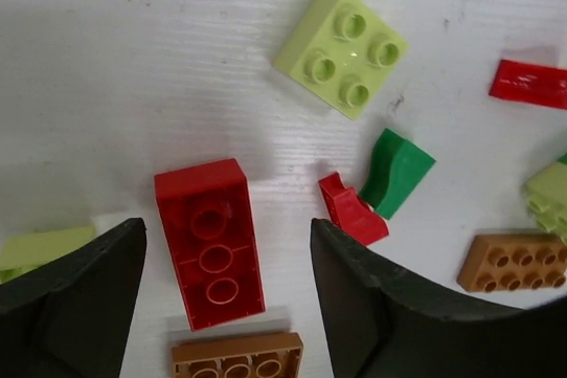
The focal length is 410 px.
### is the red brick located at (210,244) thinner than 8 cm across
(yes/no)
yes

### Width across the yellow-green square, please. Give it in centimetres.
3.6 cm

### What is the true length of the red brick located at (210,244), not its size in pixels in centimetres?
6.6 cm

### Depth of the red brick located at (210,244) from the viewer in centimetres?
15.1 cm

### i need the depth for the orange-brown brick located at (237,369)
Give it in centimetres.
20.4 cm

